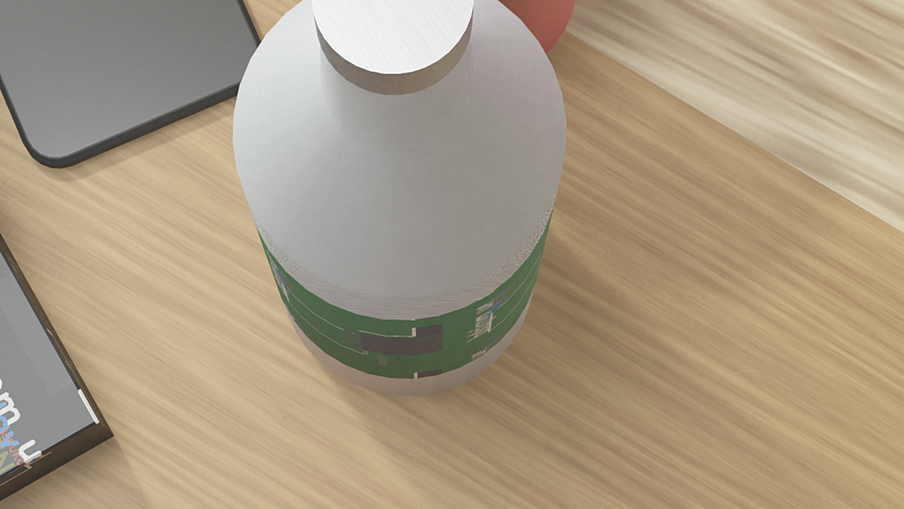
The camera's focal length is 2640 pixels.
**Question:** In terms of distance from the camera, does the spot at pixel (x=84, y=81) exceed the bottle @ (x=402, y=182)? (yes/no)
**Answer:** yes

**Question:** distance from camera to the spot at pixel (x=6, y=71), in centimetres?
**Answer:** 78.3 cm

**Question:** Is the spot at pixel (x=292, y=317) or the spot at pixel (x=287, y=15) the nearer one?
**Answer:** the spot at pixel (x=287, y=15)

**Question:** How much distance separates the camera from the spot at pixel (x=27, y=13), in centimetres?
**Answer:** 78.6 cm

**Question:** What distance separates the spot at pixel (x=637, y=178) from the camera, in centimetres?
**Answer:** 78.7 cm

**Question:** How far is the spot at pixel (x=292, y=317) located from the spot at pixel (x=27, y=13), in centimetres?
**Answer:** 13.3 cm

